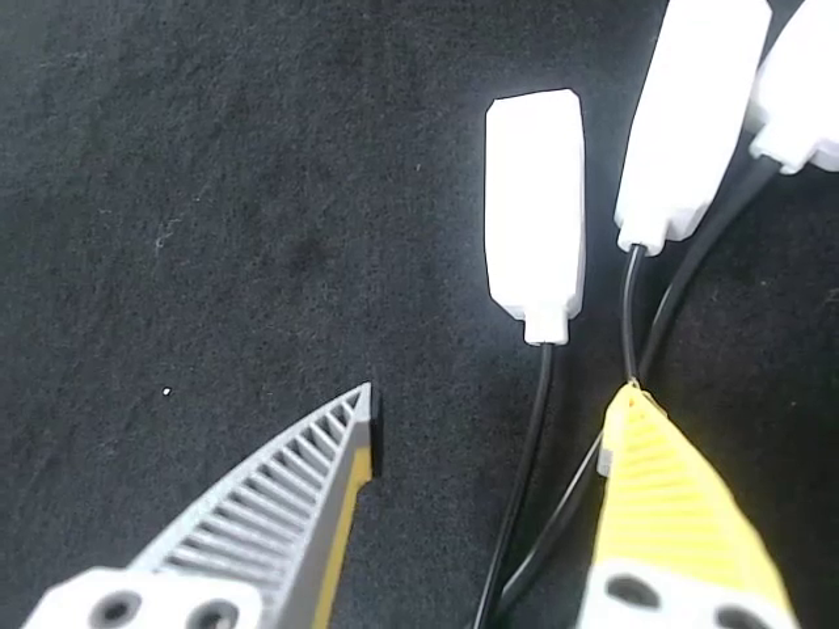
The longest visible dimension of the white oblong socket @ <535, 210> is 0.06 meters.
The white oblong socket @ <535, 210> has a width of 0.02 meters.
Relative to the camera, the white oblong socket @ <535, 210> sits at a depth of 0.14 meters.
